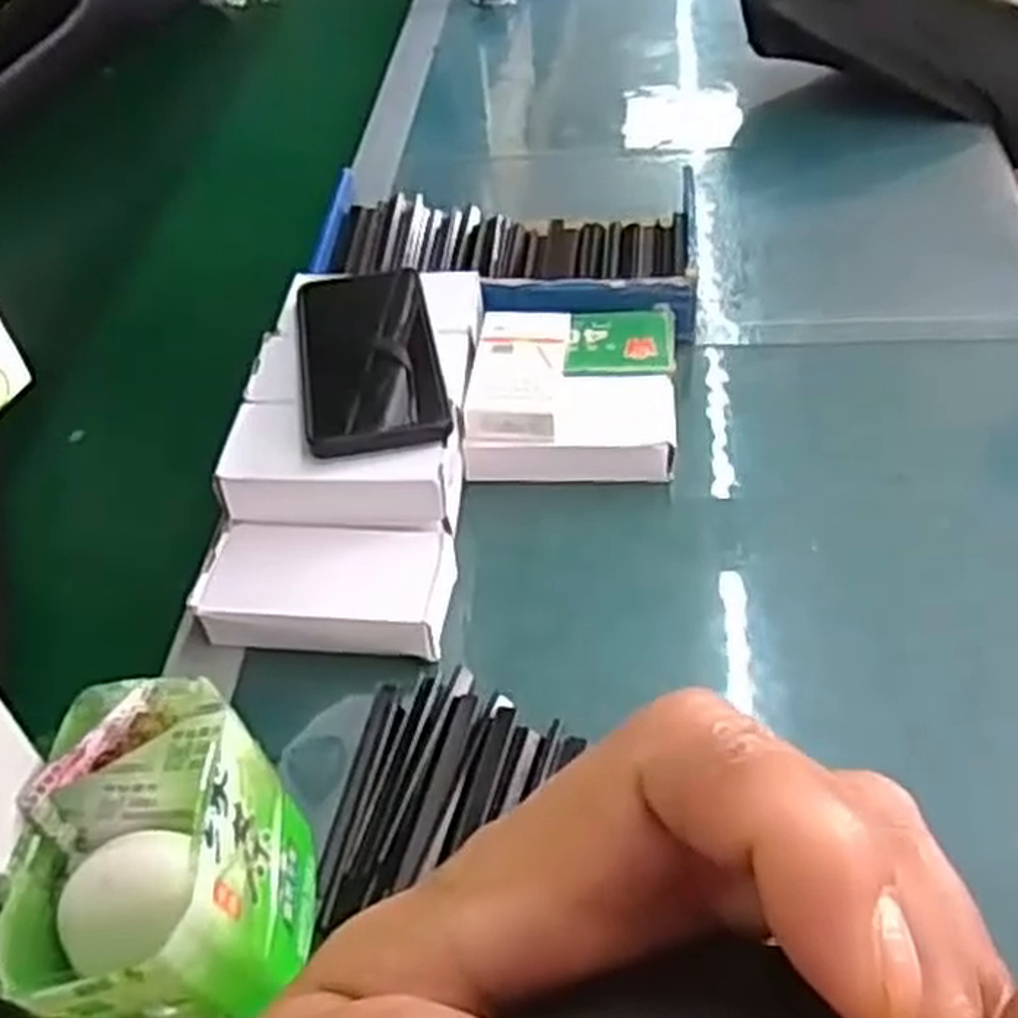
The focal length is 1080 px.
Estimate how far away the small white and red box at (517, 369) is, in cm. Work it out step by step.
Edge pixels: (517, 312), (517, 442)
Actual size ≈ 7.8 cm
Size in pixels = 442 - 312 = 130 px
Depth = focal length * actual size / size in pixels = 1080 * 7.8 / 130 = 64.8 cm
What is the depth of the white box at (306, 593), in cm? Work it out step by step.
Edge pixels: (198, 579), (451, 598)
Actual size ≈ 13.3 cm
Size in pixels = sqrt((451 - 198)^2 + (598 - 579)^2) = 254 px
Depth = focal length * actual size / size in pixels = 1080 * 13.3 / 254 = 56.6 cm
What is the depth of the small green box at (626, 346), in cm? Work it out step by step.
Edge pixels: (567, 347), (675, 344)
Actual size ≈ 6.8 cm
Size in pixels = sqrt((675 - 567)^2 + (347 - 344)^2) = 108 px
Depth = focal length * actual size / size in pixels = 1080 * 6.8 / 108 = 68.0 cm
